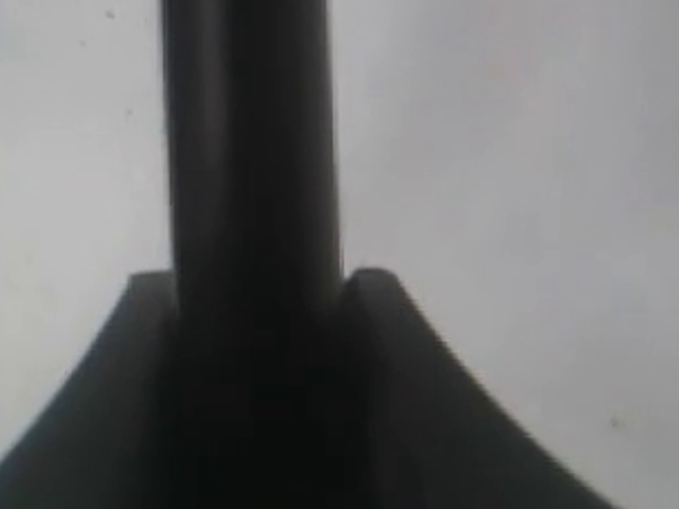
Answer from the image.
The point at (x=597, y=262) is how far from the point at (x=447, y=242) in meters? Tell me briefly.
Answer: approx 0.021 metres
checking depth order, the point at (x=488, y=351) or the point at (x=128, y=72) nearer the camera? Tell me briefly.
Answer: That would be the point at (x=128, y=72).
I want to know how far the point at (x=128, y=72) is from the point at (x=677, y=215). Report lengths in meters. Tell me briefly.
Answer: approx 0.075 metres
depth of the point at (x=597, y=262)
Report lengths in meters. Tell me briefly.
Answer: Somewhere near 0.157 metres.
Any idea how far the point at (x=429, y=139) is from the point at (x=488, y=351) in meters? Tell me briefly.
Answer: Roughly 0.037 metres.
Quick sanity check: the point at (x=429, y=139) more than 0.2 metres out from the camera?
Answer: No.
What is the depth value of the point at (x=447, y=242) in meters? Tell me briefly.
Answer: Depth: 0.155 metres.
